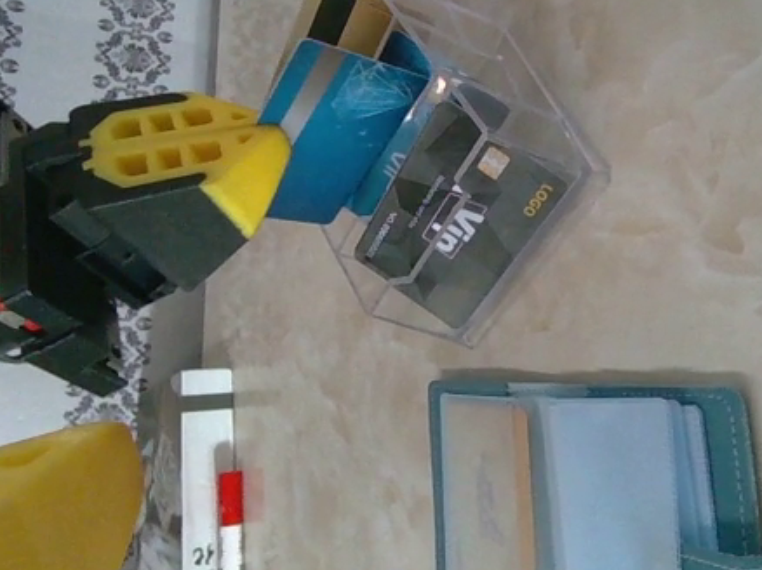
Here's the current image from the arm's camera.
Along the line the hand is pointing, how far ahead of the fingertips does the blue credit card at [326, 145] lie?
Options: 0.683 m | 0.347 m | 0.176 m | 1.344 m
0.176 m
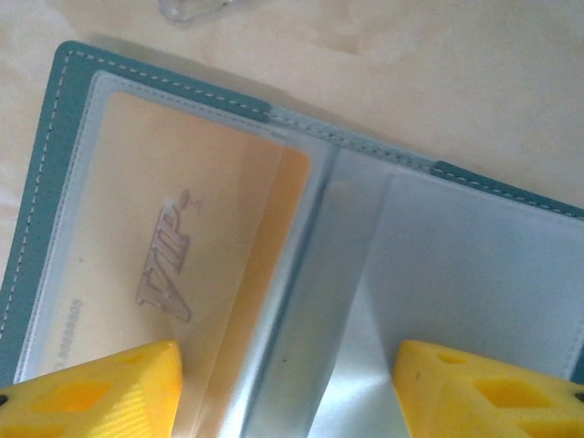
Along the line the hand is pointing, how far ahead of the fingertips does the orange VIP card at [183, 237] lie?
0.012 m
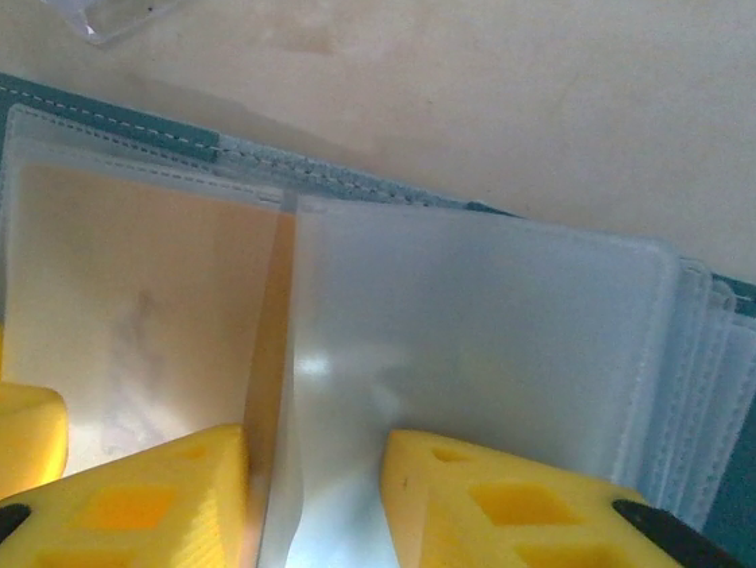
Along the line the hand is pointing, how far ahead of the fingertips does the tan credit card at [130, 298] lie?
0.015 m
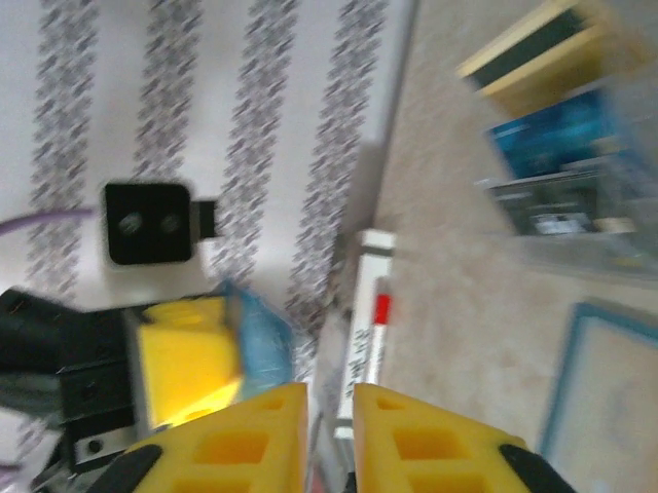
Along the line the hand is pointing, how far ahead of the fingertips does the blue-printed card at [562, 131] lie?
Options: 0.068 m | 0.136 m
0.136 m
